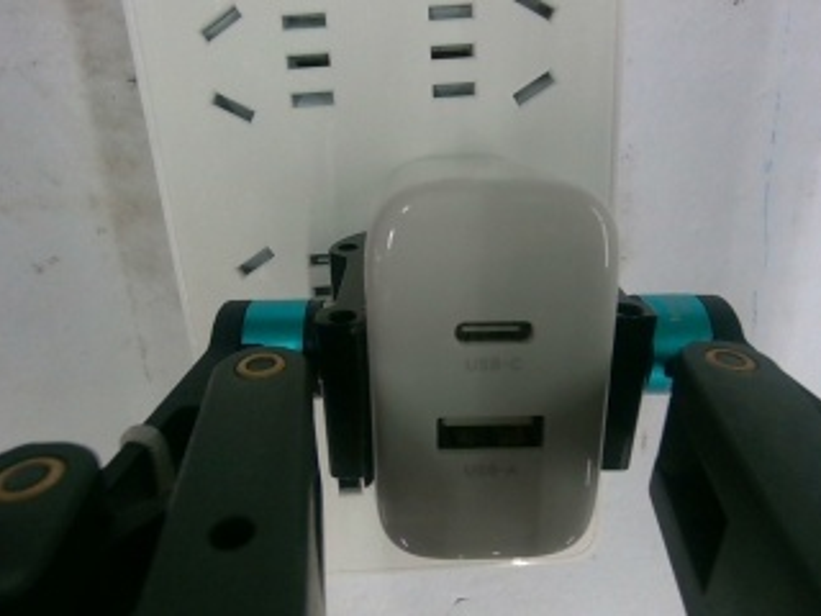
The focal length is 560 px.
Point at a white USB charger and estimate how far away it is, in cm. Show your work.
Position in the image: (491, 373)
Opposite edges: (373, 368), (609, 368)
Span in the image = 609 - 373 = 236 px
Physical span ≈ 2.9 cm
Depth = focal length × physical span / span in the image = 560 × 2.9 / 236 = 6.9 cm
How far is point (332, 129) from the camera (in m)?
0.10
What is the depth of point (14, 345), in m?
0.14
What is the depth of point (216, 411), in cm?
6.3
